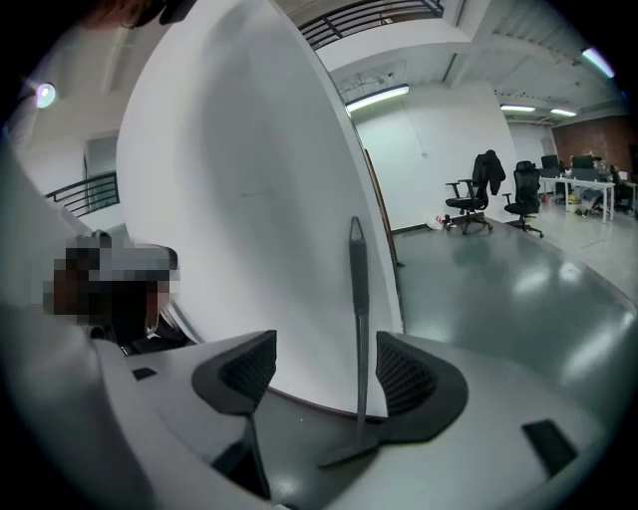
Between the broom located at column 358, row 300 and the point at column 253, row 265, the greater distance from the camera belongs to the point at column 253, row 265.
The range from the camera to the point at column 320, row 272 is 22.1 cm.
The distance between the lens and the point at column 312, row 140 is 15.4 cm.
A straight line from the point at column 253, row 265 to the broom located at column 358, row 300 would be 20.0 cm long.
The camera sees the point at column 318, row 132 at a depth of 14.8 cm.
Seen from the camera, the point at column 358, row 201 lies at a depth of 16.7 cm.
The distance between the lens and the point at column 415, row 195 is 236.6 cm.
The z-distance from the camera to the point at column 257, row 202 is 21.5 cm.
